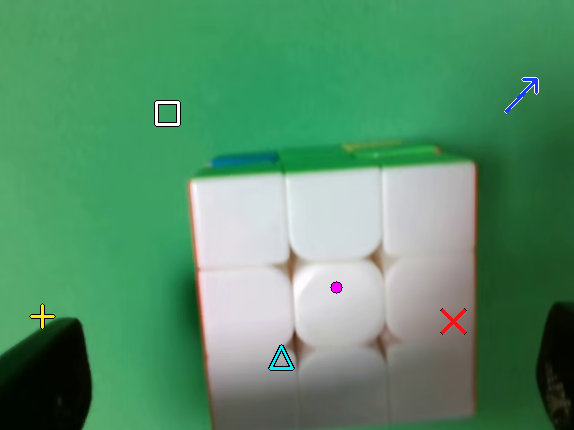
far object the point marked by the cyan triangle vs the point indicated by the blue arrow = The point indicated by the blue arrow.
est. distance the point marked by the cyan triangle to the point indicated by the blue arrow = 0.115 meters.
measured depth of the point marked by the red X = 0.122 meters.
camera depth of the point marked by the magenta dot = 0.121 meters.
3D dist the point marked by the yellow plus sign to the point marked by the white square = 0.076 meters.
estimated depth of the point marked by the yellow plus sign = 0.174 meters.
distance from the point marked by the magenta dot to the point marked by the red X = 0.027 meters.
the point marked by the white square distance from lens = 0.165 meters.
